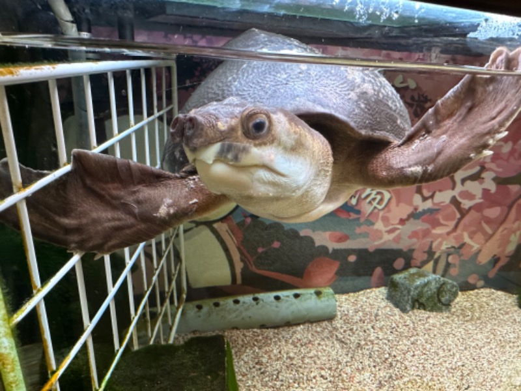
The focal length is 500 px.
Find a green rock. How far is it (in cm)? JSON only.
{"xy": [421, 291], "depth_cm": 85.9}
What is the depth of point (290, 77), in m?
0.53
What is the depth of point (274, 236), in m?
0.86
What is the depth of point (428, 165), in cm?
49.3
